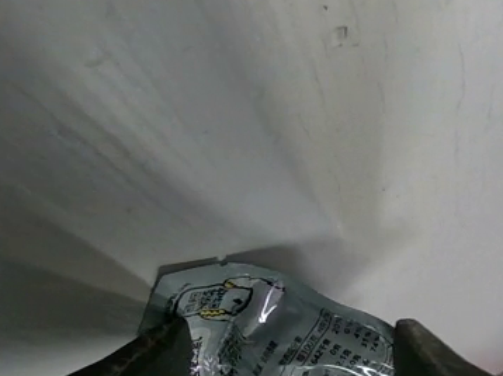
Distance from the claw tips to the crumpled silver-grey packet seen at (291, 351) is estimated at 0.9 centimeters.
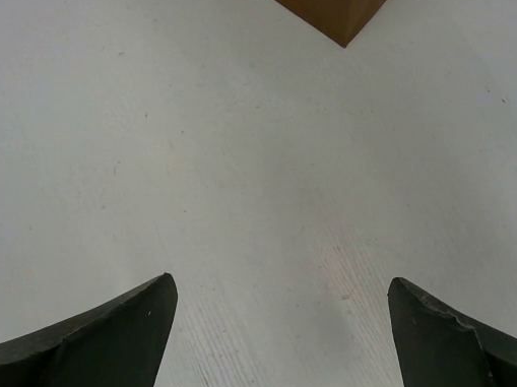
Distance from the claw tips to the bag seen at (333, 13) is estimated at 27.4 centimeters.
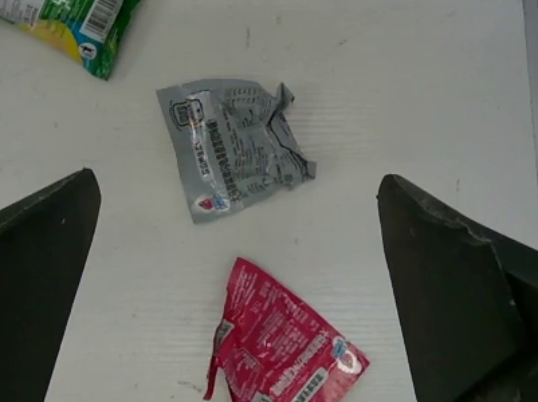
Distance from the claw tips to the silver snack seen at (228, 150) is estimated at 18.2 centimeters.
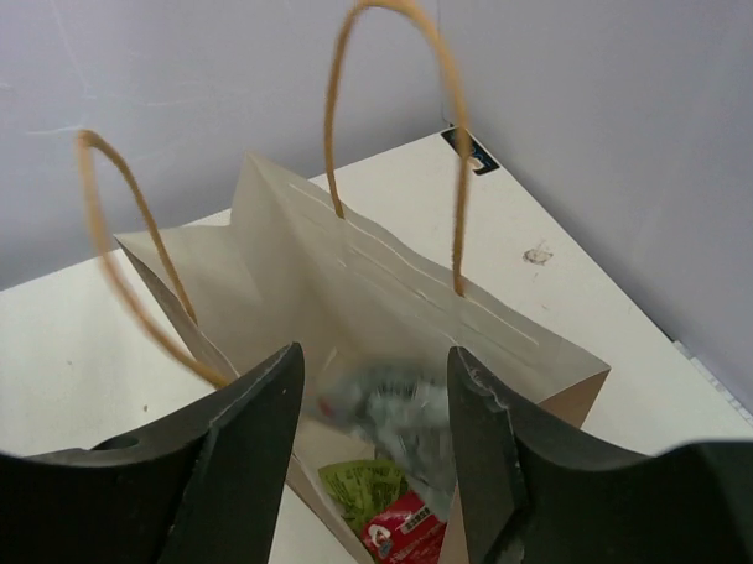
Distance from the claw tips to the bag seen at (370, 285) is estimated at 10.7 centimeters.
